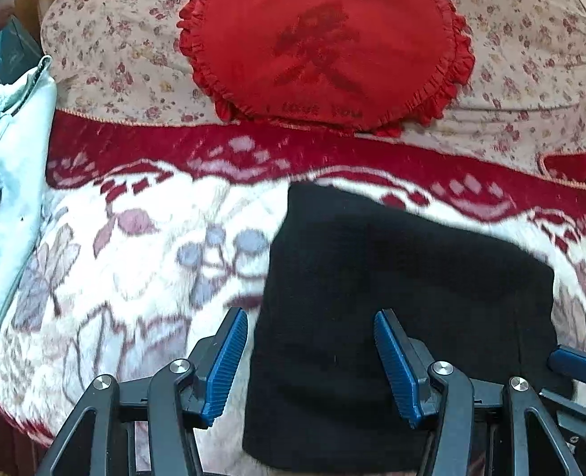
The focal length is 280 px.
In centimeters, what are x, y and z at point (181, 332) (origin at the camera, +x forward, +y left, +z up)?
(16.8, 7.6, -6.2)

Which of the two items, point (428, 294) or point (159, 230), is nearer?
point (428, 294)

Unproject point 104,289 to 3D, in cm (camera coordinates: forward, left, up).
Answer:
(18.6, 15.7, -4.0)

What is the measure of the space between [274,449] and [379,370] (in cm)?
6.2

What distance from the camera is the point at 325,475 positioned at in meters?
0.126

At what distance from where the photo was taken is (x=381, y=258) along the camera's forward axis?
5.50 inches

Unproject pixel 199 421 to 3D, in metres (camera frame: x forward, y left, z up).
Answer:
(0.063, 0.028, -0.052)

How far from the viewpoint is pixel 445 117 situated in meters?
0.399

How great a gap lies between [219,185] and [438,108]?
1.186 feet

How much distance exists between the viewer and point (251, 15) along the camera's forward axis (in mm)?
262

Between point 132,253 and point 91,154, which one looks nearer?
point 132,253

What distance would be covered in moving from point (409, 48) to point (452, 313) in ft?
1.090

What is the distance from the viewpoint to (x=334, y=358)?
116 mm

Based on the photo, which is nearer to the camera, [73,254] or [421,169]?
[73,254]

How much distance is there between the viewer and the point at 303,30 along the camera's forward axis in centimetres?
27.1

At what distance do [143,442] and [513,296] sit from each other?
0.262m

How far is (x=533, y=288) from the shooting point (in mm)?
132

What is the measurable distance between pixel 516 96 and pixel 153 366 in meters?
0.673

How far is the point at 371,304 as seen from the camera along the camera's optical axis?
13.0 cm

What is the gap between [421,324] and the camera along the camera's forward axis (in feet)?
0.411

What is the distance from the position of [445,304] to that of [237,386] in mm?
133

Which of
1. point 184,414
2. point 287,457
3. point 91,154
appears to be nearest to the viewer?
point 184,414

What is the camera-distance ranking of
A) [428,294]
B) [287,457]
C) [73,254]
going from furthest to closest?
[73,254]
[428,294]
[287,457]
